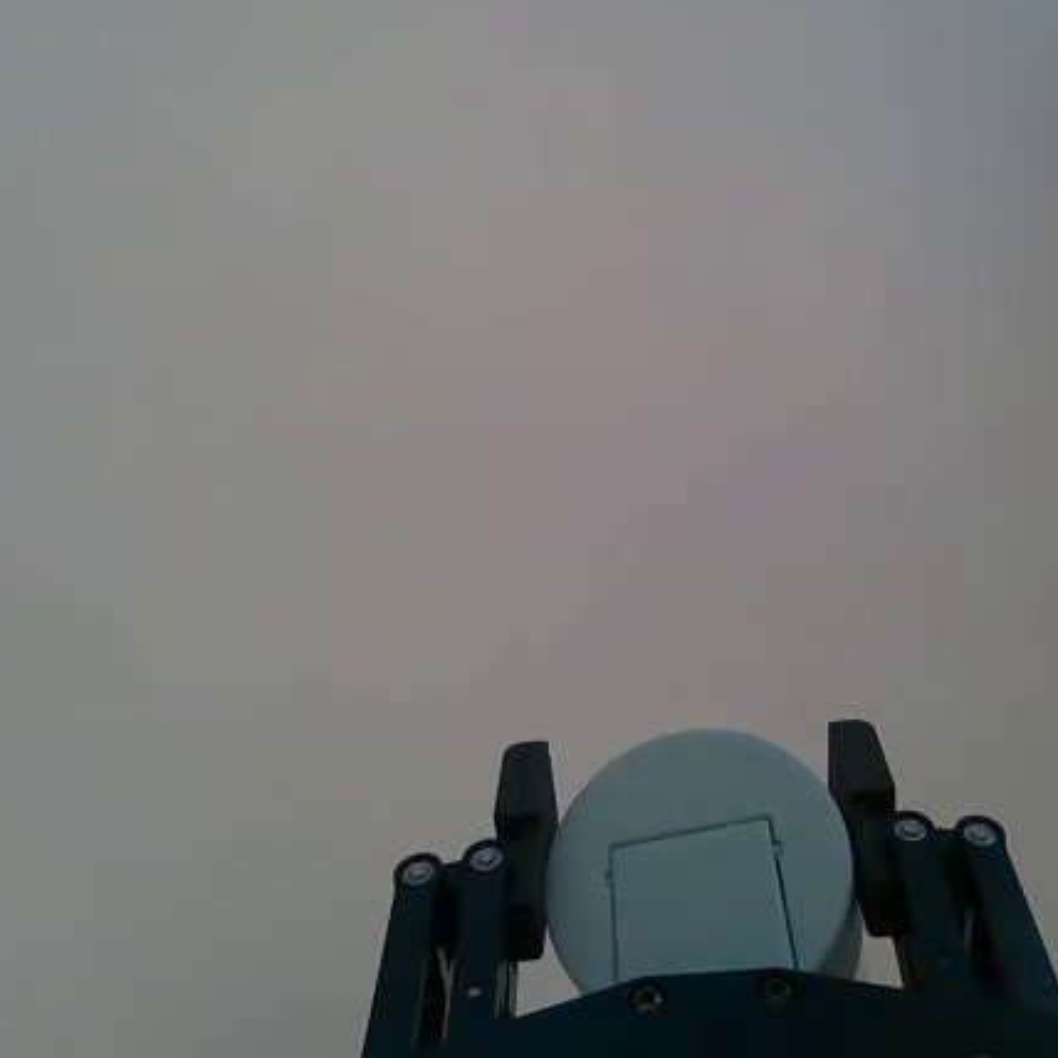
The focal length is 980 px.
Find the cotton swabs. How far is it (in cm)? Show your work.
Location: (703, 873)
Edge pixels: (549, 867), (848, 847)
Apparent size = √((848 − 549)² + (867 − 847)²) = 300 px
Physical size ≈ 5.2 cm
Distance from the camera = focal length × physical size / apparent size = 980 × 5.2 / 300 = 17.0 cm
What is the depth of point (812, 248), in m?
0.531
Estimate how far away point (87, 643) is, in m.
0.324
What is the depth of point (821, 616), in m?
0.481
